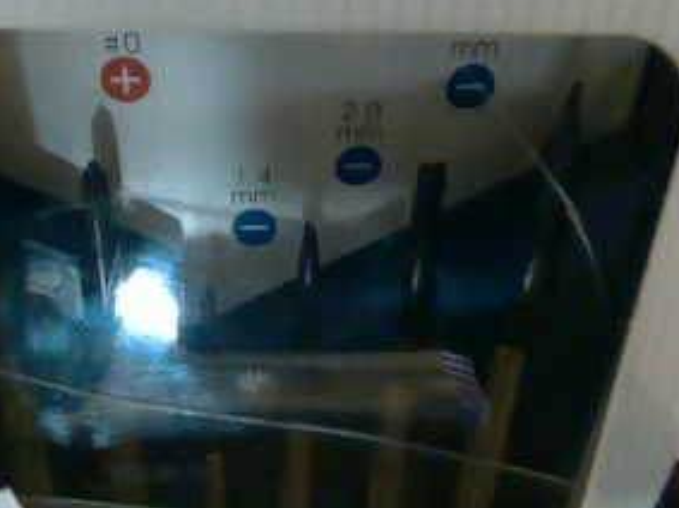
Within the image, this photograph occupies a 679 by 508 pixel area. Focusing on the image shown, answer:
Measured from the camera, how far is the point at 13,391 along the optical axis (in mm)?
66

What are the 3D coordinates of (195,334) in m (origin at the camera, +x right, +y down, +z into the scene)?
(-0.013, 0.007, 0.072)

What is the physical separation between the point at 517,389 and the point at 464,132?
25 mm

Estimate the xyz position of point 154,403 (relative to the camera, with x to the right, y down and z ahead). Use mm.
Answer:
(-17, 14, 71)

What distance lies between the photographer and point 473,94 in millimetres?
68

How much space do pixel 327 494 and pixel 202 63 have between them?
0.134ft

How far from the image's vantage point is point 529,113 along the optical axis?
6.9cm

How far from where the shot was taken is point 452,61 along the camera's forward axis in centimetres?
6.6

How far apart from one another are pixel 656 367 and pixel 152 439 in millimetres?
44

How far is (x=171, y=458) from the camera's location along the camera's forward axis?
0.072 metres

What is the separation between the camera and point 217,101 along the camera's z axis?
66 mm

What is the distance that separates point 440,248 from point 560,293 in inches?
0.44

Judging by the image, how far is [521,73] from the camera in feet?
0.220

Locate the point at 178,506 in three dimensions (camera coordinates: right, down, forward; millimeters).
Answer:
(-14, 22, 68)

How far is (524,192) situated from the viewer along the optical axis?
72 mm

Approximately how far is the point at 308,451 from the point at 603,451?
26 millimetres

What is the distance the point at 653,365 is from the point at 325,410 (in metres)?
0.029

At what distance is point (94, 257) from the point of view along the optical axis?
69 mm
